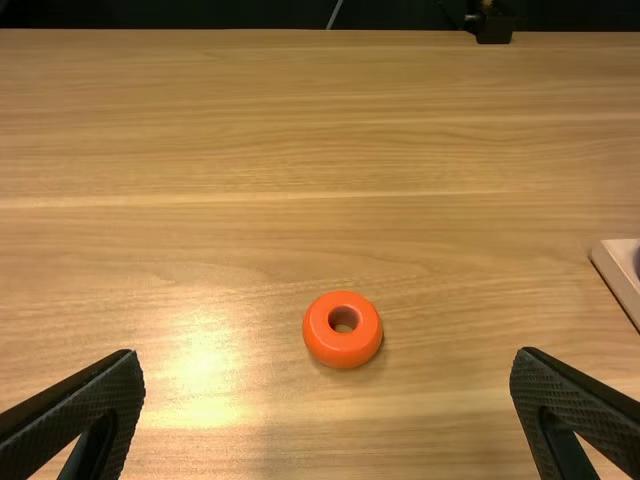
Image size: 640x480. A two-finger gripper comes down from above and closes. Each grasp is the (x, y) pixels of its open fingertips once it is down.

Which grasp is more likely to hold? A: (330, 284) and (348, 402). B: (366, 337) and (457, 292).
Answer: A

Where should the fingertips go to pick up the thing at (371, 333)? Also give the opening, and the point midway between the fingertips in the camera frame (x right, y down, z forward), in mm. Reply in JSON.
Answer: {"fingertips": [[284, 328], [397, 344]], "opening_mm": 63, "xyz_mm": [10, 55, 218]}

